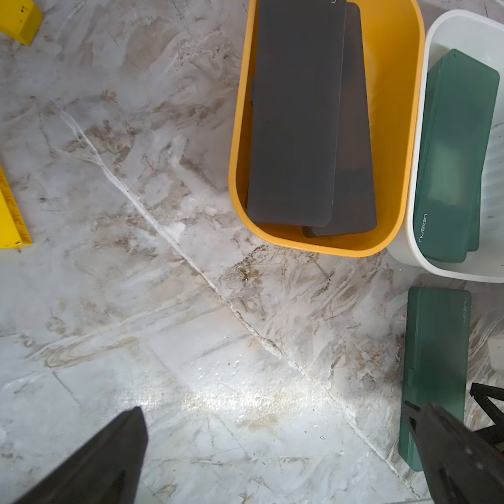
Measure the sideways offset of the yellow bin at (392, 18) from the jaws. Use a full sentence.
The left-right offset of the yellow bin at (392, 18) with respect to the end effector is 10.8cm right.
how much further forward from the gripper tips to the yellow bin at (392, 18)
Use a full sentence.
Counting only the direction the gripper points, the yellow bin at (392, 18) is ahead of the jaw tips by 28.7cm.
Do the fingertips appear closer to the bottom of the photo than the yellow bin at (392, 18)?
Yes.
